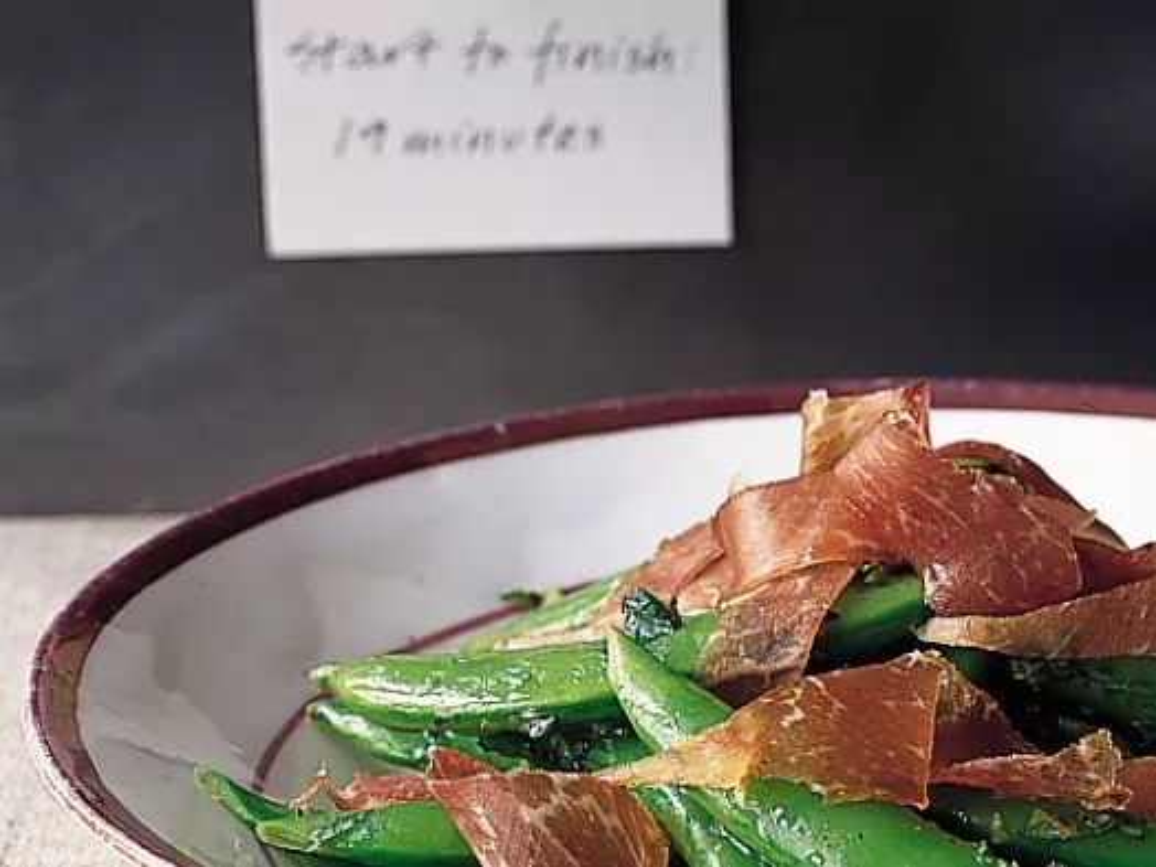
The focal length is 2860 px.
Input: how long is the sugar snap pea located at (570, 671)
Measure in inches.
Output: The longest measurement of the sugar snap pea located at (570, 671) is around 3 in.
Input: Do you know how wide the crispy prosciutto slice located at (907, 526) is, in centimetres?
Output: Edge to edge, the crispy prosciutto slice located at (907, 526) spans 2 cm.
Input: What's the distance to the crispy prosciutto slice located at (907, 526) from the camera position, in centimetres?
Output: The crispy prosciutto slice located at (907, 526) is at a depth of 38 cm.
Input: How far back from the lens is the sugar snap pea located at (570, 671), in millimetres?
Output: The z-distance from the camera to the sugar snap pea located at (570, 671) is 382 mm.
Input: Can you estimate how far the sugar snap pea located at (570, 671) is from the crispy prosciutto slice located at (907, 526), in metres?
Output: The direct distance between the crispy prosciutto slice located at (907, 526) and the sugar snap pea located at (570, 671) works out to 0.05 m.
